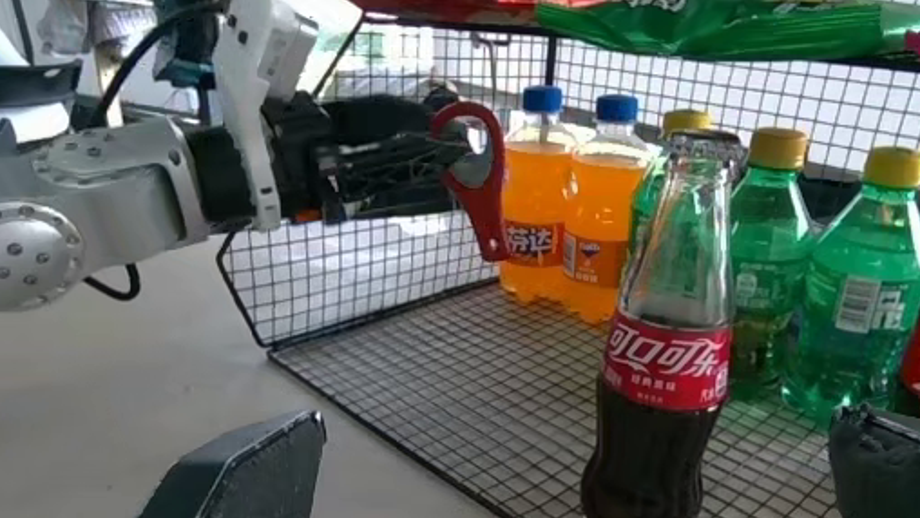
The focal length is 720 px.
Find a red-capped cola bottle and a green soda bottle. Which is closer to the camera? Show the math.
Red-capped cola bottle: pixel (667, 348), depth ≈ 27.3 cm
Green soda bottle: pixel (768, 211), depth ≈ 39.1 cm
Depths: 27.3 < 39.1
Closer to the camera: red-capped cola bottle
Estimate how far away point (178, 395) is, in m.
0.416
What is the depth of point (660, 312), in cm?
27.6
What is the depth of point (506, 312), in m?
0.543
